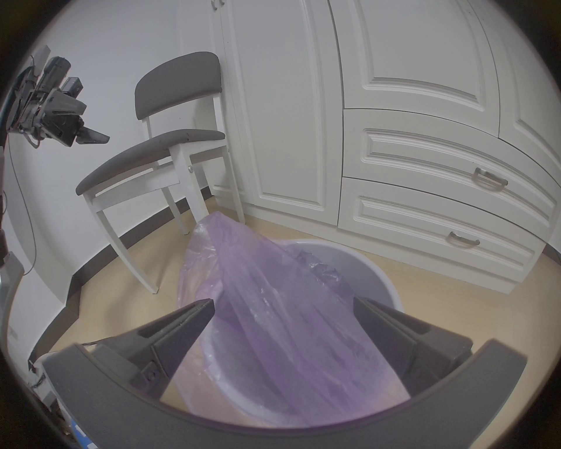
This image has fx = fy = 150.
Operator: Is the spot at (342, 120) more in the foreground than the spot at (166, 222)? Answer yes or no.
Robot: yes
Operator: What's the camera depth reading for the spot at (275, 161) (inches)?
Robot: 20.3
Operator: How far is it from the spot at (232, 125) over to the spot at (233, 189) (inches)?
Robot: 10.7
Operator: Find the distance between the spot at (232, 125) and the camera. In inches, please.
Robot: 20.8
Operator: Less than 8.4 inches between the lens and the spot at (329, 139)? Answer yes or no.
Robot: no
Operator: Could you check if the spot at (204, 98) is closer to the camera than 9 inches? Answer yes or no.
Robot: no
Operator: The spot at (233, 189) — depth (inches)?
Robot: 25.8
